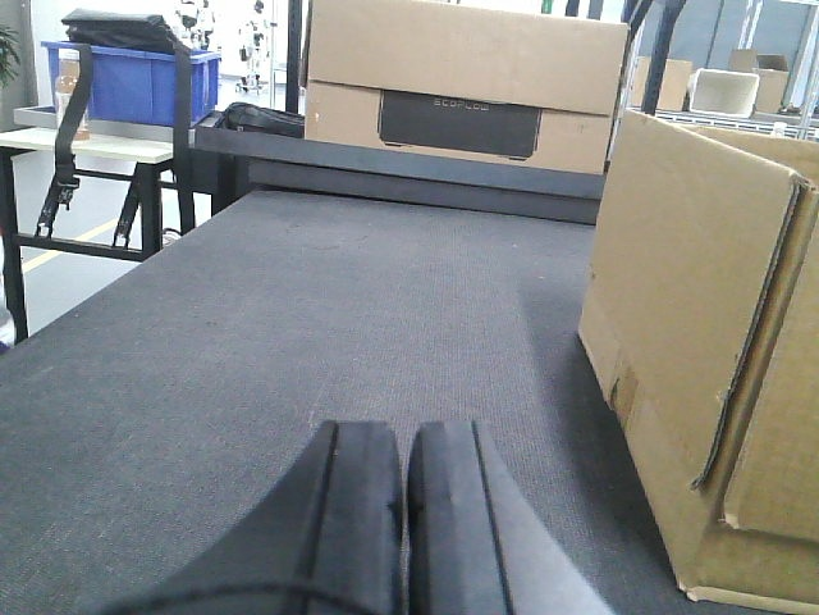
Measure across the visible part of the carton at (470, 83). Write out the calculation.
Actual span ≈ 45.2 cm
Opposite edges: (308, 64), (616, 100)
Apparent span = √((616 − 308)² + (100 − 64)²) = 310 px
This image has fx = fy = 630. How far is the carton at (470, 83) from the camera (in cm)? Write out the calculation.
Distance = focal length × actual span / apparent span = 630 × 45.2 / 310 = 91.9 cm
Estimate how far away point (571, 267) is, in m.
0.754
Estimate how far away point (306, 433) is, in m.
0.388
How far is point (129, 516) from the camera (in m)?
0.307
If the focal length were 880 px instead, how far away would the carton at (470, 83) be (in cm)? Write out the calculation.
Distance = focal length × actual span / apparent span = 880 × 45.2 / 310 = 128.3 cm
